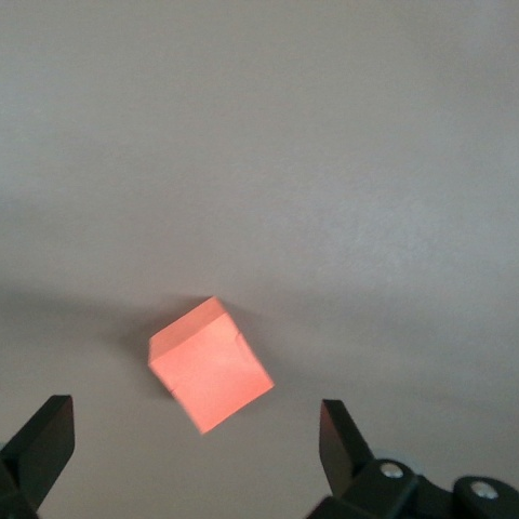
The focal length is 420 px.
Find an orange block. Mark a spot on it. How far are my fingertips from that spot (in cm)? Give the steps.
Where the fingertips would meet: at (197, 422), depth ≈ 16.4 cm
Orange block: at (210, 363), depth ≈ 27.1 cm
Ahead = object depth - fingertip depth = 27.1 - 16.4 = 10.7 cm
Right of the fingertips ≈ 0.1 cm
Down from the fingertips ≈ 0.2 cm
Distance = √(ahead² + right² + down²) = √(10.7² + 0.1² + 0.2²) = 10.7 cm
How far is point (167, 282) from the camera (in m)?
0.32
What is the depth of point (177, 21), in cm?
29.9
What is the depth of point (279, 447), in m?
0.35
